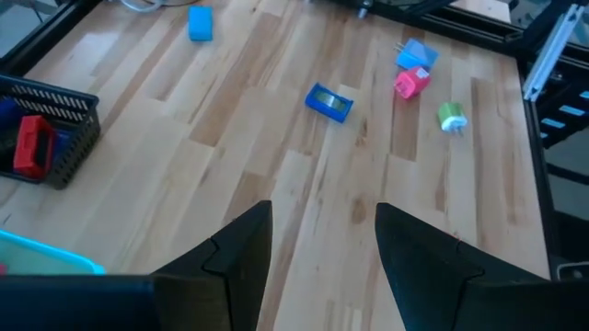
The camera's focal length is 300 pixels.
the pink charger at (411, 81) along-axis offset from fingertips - 14.7 inches
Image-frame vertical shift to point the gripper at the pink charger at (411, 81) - Up
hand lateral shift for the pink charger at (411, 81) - 6.5 inches to the right
